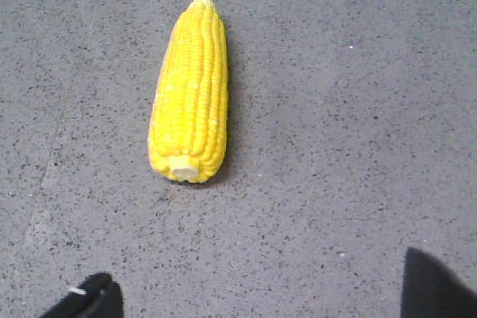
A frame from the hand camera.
A grasp on the corn requires a jaw opening of about 1.9 in.
